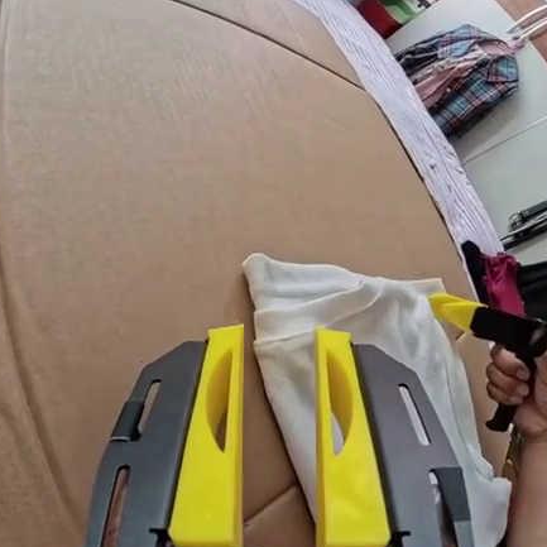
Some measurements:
Tell me how far into the scene the point at 460,206 sits, measured from the camera. Report lengths in millimeters. No need to be exact. Say it as you would aloud. one thousand one hundred ninety-seven millimetres
Tell me the distance from the camera to the point at 389,22. Report lengths in millimeters. No need to be exact. Say it as you would aloud. two thousand five hundred ninety millimetres
Where along the depth axis is the point at 377,34, counting from the camera, in millimeters? No need to be exact. Say it as you would aloud. one thousand seven hundred nineteen millimetres
nearer the camera? the point at 310,144 or the point at 346,108 the point at 310,144
What's the distance from my viewpoint to the point at 110,102, in millimeters? No need to be exact. Say it as you would aloud. two hundred ninety-two millimetres
Estimate the camera's range to the point at 25,531. Report lengths in millimeters. No need to be exact. Say it as you would aloud. one hundred twenty-five millimetres
